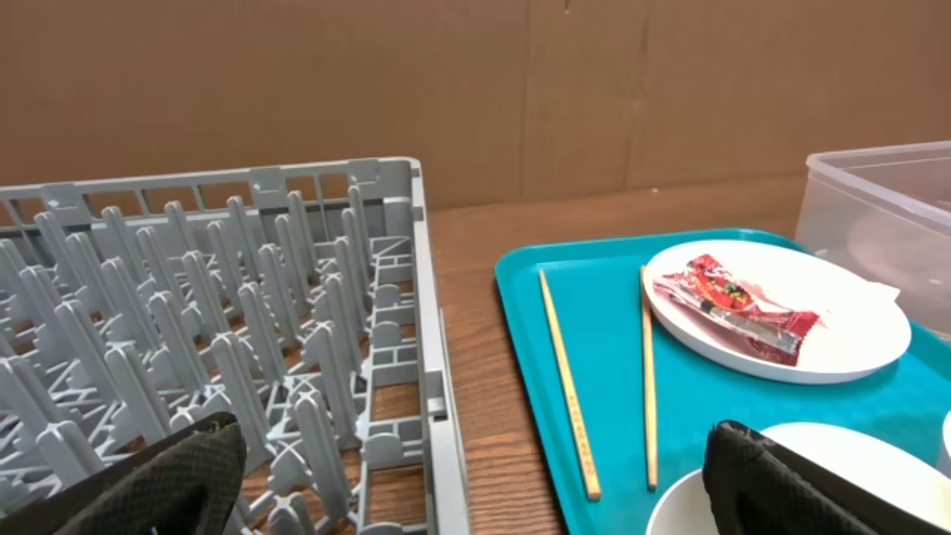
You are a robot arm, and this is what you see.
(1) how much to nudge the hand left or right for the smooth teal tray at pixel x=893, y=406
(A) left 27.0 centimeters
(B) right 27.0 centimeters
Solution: B
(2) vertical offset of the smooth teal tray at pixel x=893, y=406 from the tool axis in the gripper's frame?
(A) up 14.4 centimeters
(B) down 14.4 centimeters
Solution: B
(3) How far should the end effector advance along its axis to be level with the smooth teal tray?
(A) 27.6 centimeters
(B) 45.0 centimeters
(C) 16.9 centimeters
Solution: C
